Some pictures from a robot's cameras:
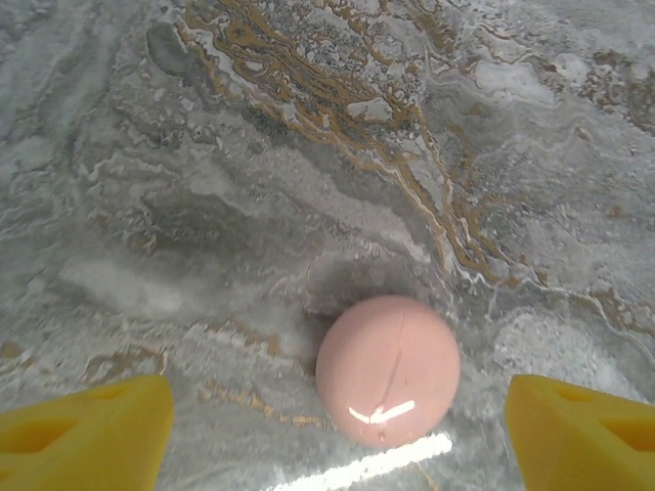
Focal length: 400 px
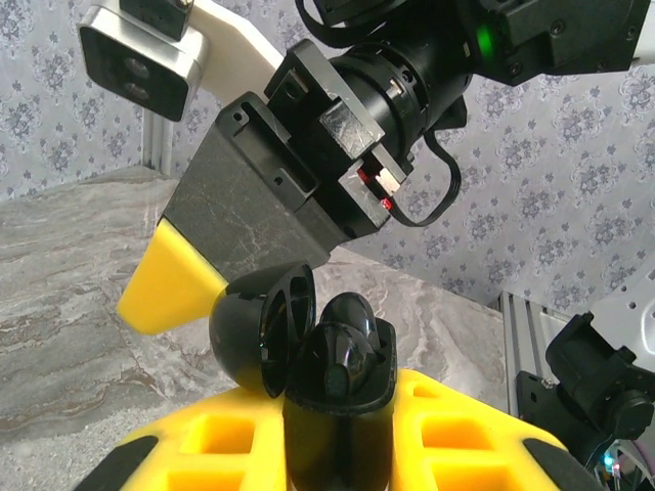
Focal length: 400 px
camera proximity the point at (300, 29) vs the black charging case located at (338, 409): the black charging case located at (338, 409)
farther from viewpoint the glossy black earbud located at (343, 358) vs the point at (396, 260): the point at (396, 260)
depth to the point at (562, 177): 58 centimeters
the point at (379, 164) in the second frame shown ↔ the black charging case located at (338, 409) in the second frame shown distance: 11 centimeters
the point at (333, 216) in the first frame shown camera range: 14 centimeters
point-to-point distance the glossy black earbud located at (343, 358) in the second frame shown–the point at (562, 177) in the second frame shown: 63 centimeters
